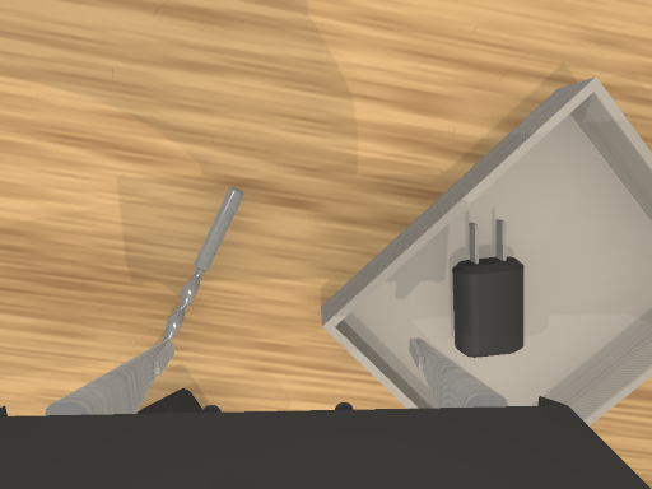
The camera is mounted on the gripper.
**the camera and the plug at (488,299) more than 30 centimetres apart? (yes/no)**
no

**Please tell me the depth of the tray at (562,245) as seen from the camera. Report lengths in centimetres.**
approx. 18.6 centimetres

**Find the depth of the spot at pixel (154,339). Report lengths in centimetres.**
approx. 19.0 centimetres

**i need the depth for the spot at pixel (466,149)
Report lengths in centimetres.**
approx. 17.8 centimetres

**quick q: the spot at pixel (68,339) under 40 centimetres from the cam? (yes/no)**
yes

